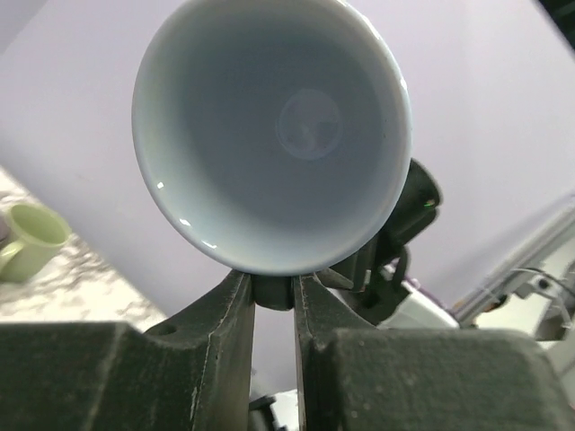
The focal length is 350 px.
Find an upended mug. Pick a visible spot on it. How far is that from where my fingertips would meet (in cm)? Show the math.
Where the fingertips would meet: pixel (274, 264), depth: about 14.9 cm
Upended mug: pixel (16, 260), depth: about 47.8 cm
Ahead = object depth - fingertip depth = 47.8 - 14.9 = 32.9 cm
Right of the fingertips: about -36.9 cm
Down from the fingertips: about 3.8 cm
Distance = sqrt(ahead^2 + right^2 + down^2) = sqrt(32.9^2 + (-36.9)^2 + 3.8^2) = 49.6 cm
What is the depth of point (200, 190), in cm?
13.0
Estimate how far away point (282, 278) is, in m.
0.127
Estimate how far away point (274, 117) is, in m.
0.144
